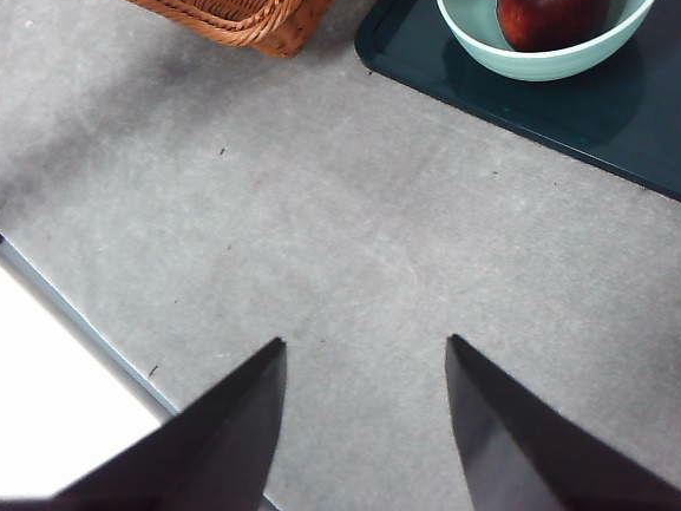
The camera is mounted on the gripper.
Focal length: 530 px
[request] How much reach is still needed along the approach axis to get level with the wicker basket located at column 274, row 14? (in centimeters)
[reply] 25.6 centimeters
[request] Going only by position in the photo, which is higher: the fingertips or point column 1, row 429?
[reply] the fingertips
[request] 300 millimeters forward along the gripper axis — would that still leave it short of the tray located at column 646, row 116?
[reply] no
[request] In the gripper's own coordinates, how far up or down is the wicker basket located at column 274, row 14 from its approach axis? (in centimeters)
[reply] up: 7.5 centimeters
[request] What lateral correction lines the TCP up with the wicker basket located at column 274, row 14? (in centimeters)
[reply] left: 5.6 centimeters
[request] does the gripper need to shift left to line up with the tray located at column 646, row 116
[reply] no
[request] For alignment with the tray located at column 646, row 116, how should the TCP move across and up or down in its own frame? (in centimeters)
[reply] right: 15.7 centimeters; up: 2.1 centimeters
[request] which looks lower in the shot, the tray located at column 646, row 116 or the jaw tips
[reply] the jaw tips
